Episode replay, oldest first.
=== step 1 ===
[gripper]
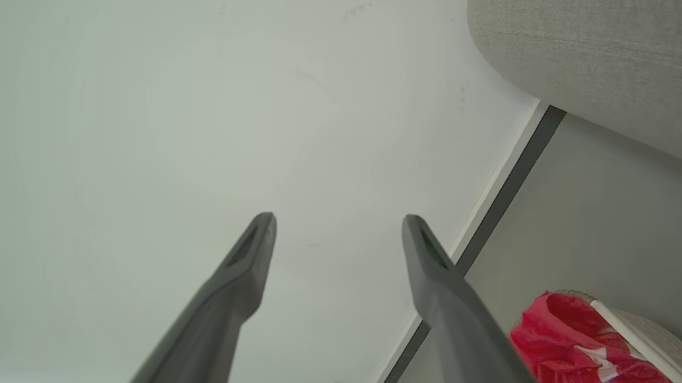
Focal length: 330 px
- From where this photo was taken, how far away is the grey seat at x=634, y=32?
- Roughly 17.8 centimeters.
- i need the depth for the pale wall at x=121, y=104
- The camera is 51.2 centimeters from the pale wall at x=121, y=104.
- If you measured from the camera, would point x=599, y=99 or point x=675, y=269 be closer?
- Point x=599, y=99 is nearer the lens.
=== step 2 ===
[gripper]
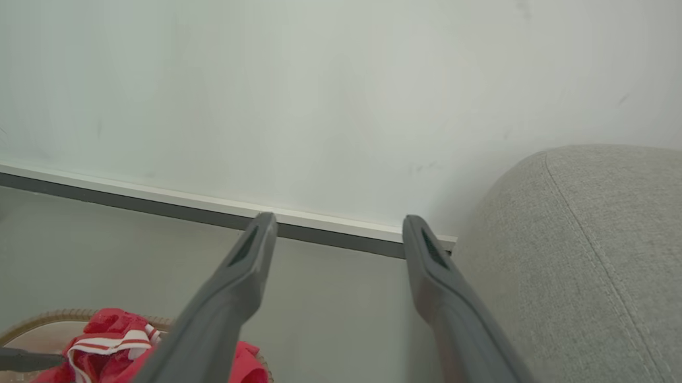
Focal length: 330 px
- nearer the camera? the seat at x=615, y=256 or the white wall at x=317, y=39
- The seat is nearer.
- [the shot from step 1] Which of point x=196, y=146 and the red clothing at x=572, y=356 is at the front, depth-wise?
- Pretty sure it's the red clothing at x=572, y=356.
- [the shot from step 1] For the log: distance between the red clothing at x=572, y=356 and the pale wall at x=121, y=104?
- ~73.2 centimeters
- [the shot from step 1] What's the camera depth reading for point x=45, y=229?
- About 59.6 centimeters.
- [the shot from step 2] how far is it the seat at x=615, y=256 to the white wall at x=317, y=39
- Roughly 39.1 centimeters in a straight line.
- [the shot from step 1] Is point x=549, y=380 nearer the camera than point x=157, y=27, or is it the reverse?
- Pretty sure it's point x=549, y=380.
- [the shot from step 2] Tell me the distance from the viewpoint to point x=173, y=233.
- Depth: 64.2 centimeters.
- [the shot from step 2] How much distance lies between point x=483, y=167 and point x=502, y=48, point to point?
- Around 16.8 centimeters, point to point.
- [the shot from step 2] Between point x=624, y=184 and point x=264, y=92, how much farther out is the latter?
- 24.5 centimeters, approximately.
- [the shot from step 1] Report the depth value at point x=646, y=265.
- It's about 41.4 centimeters away.
